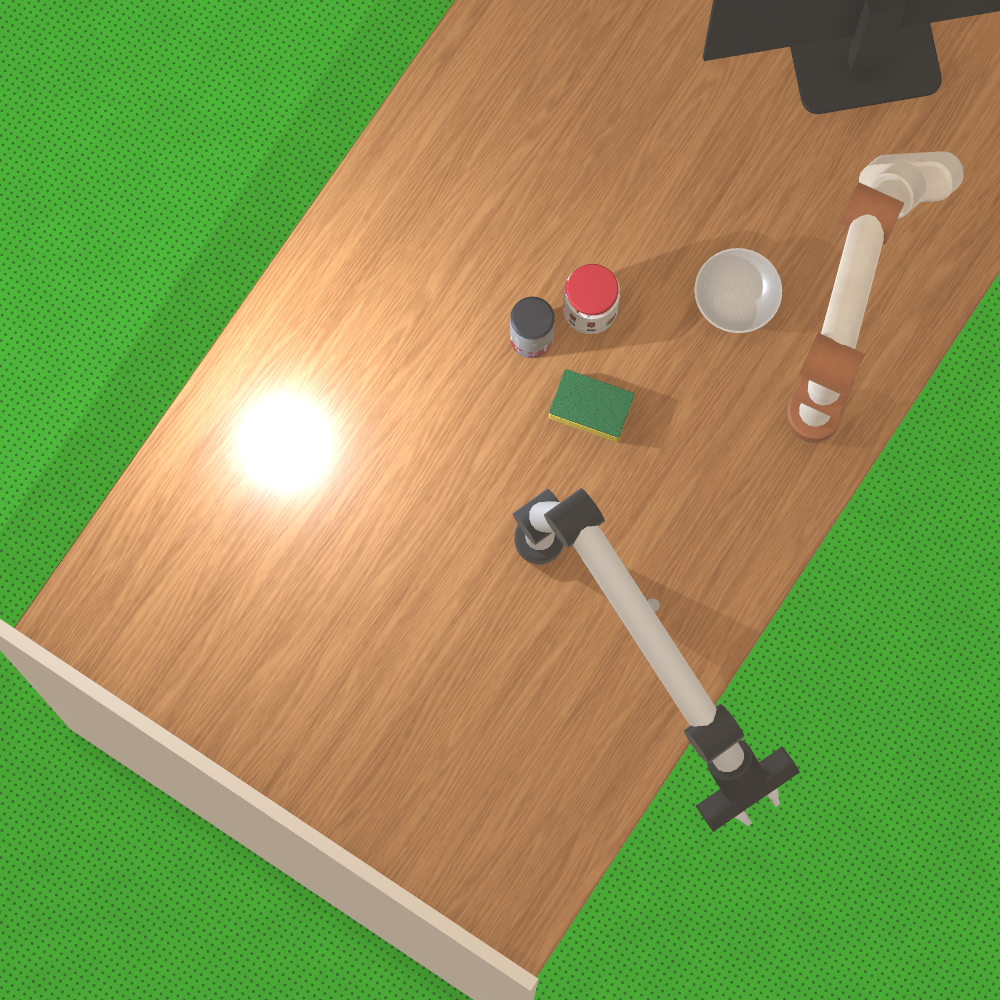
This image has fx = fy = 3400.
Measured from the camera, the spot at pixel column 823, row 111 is 5.2 m away.
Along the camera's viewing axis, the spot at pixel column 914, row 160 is 4.8 m out.
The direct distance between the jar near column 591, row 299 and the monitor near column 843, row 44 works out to 0.6 m.
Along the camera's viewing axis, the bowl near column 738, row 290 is 5.2 m out.
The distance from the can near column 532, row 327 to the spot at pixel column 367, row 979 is 1.4 m.
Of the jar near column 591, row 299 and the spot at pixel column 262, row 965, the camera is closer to the jar near column 591, row 299.
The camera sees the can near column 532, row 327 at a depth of 5.0 m.
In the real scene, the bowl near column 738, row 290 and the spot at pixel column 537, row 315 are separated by 0.3 m, point to point.
